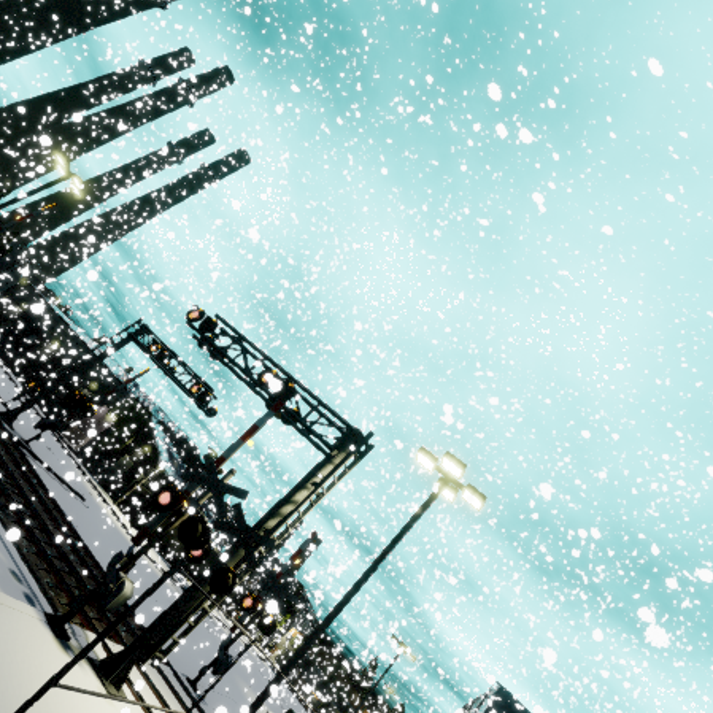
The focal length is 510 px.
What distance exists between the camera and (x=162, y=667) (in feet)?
61.4

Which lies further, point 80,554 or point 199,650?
point 199,650

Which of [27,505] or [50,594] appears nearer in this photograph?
[50,594]

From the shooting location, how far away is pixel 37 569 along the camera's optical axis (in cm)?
1497

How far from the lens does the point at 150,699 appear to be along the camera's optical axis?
14746 mm

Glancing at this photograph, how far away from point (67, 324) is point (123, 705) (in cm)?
6067

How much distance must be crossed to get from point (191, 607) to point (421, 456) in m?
7.58

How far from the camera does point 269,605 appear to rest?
522cm

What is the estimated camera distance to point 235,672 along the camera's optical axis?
4157cm

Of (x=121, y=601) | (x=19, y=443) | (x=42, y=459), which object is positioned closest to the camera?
(x=121, y=601)

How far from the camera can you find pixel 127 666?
504 inches

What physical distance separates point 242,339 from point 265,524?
265 inches

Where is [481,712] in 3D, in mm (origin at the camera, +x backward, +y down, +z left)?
(-49905, 33196, -11751)

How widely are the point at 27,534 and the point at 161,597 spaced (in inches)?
847

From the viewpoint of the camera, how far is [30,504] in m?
18.9

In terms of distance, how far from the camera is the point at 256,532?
14421mm

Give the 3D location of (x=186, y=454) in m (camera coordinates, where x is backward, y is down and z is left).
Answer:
(-64.87, 12.12, 21.39)

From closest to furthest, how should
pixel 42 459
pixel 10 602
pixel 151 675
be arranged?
pixel 10 602 < pixel 151 675 < pixel 42 459

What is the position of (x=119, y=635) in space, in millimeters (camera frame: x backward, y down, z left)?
(-16313, 8551, 7313)

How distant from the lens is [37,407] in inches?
2167

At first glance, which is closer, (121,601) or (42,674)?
(42,674)

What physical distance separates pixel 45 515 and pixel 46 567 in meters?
6.45

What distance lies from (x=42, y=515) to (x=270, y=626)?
10244mm
